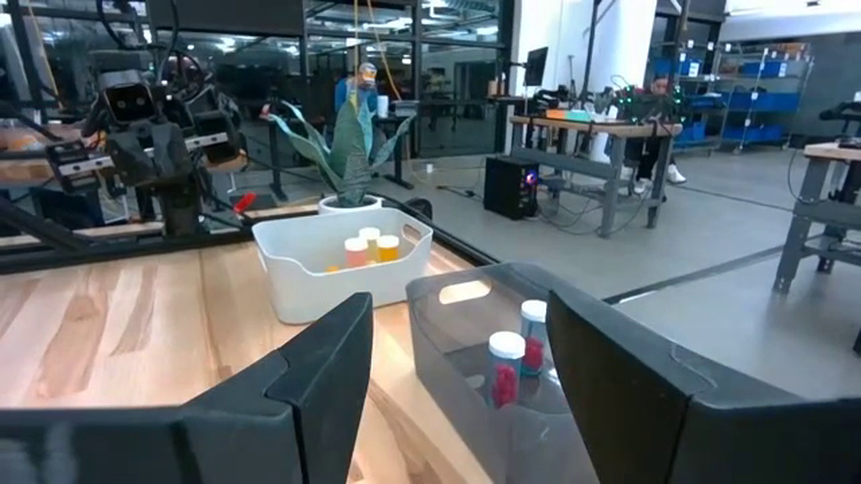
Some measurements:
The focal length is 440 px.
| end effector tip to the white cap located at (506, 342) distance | 22.1cm. |
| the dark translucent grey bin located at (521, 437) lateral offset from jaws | 4.1cm to the right. |
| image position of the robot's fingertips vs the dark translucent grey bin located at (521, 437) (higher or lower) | Higher. |
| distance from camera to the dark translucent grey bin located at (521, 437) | 24.3cm. |
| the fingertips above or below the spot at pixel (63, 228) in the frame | Below. |
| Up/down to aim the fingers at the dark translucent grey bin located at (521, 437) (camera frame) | Down. |
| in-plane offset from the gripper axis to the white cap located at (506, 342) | 4.6cm to the right, 12.6cm down. |
